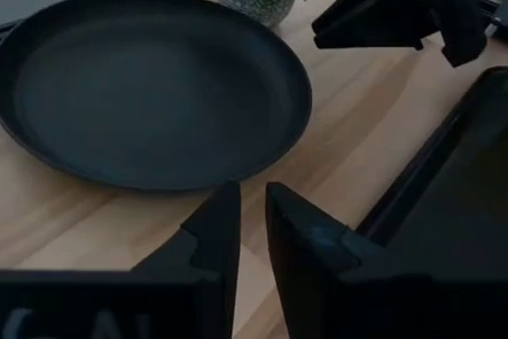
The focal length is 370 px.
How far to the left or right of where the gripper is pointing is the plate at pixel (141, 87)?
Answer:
Best guess: 80mm left.
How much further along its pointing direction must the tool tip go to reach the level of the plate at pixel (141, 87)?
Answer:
About 207mm along the axis.
